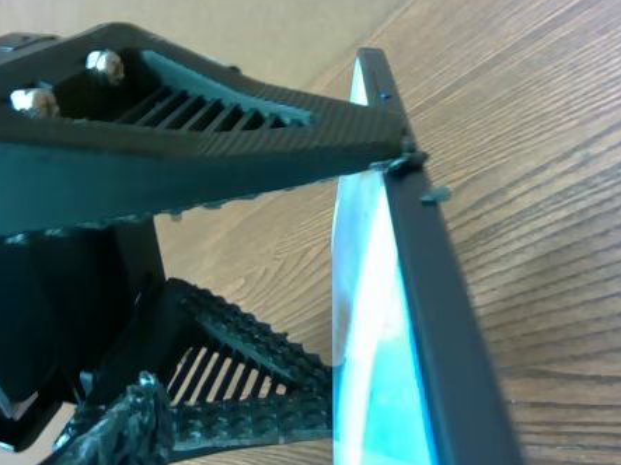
Which is farther out, the spot at (18, 307) or the spot at (295, 142)? Answer in a sentence.
Of the spot at (18, 307) and the spot at (295, 142), the more distant from the viewpoint is the spot at (18, 307).
Tell me the distance between the spot at (461, 18) and the spot at (177, 280). (in centimeters) Answer in a sentence.
The direct distance between the spot at (461, 18) and the spot at (177, 280) works out to 31.5 cm.
Camera-to-spot at (478, 399) range? (in centimeters) Answer in a sentence.
From the viewpoint of this photo, the spot at (478, 399) is 4.5 cm away.
What's the distance from my viewpoint to the spot at (461, 18)? (in centimeters) Answer in a sentence.
Looking through the camera, the spot at (461, 18) is about 35.8 cm away.
